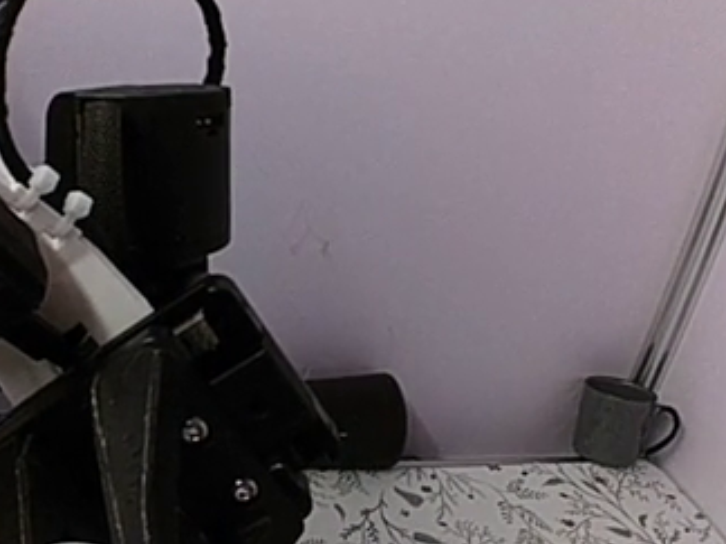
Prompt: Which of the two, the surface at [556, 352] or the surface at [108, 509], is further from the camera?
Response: the surface at [556, 352]

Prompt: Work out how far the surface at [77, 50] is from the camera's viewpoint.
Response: 22.9 in

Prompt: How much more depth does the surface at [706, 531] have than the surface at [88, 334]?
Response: 22.3 in

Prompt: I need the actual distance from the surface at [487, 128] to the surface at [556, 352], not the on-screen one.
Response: 11.5 in

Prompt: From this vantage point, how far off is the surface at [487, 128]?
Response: 28.5 in

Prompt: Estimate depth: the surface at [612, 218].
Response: 31.9 in

